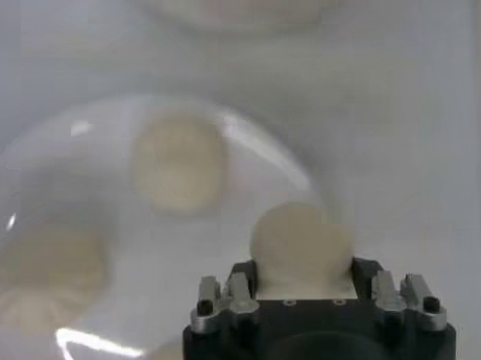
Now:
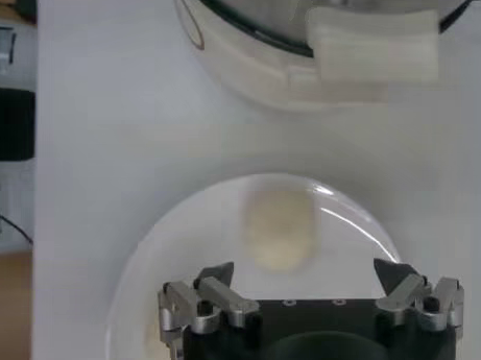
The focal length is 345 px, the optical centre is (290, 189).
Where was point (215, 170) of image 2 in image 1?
[103, 91]
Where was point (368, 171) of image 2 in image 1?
[295, 103]
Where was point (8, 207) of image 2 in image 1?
out of view
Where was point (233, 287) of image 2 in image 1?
[120, 233]
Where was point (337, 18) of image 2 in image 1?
out of view
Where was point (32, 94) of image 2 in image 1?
out of view
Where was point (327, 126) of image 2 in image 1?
[246, 48]
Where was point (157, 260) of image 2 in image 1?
[13, 194]
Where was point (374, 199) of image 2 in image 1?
[300, 136]
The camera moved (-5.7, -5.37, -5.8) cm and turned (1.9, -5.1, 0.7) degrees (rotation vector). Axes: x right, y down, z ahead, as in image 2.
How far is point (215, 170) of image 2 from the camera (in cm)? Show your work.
Match in image 1: (103, 91)
Lens distortion: small
Corrected for the turn = (103, 91) rotated by (-1.9, 5.1, -0.7) degrees = (141, 109)
Parallax in x = 141 - 215 = -74 px
Pixels from centre = 141 - 290 = -149 px
Depth = (focal length × move right - pixels from centre × move ahead) / parallax = (345 × (-5.7) - (-149) × (-5.8)) / (-74) = (-1966.5 - 864.2) / (-74) = -2830.7 / (-74) = 38.3 cm
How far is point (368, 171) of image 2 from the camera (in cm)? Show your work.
Match in image 1: (295, 103)
Lens distortion: small
Corrected for the turn = (295, 103) rotated by (-1.9, 5.1, -0.7) degrees = (325, 114)
Parallax in y = 114 - 171 = -57 px
Pixels from centre = 114 - 189 = -75 px
Depth = (focal length × move down - pixels from centre × move ahead) / parallax = (345 × (-5.37) - (-75) × (-5.8)) / (-57) = (-1852.65 - 435) / (-57) = -2287.65 / (-57) = 40.1 cm
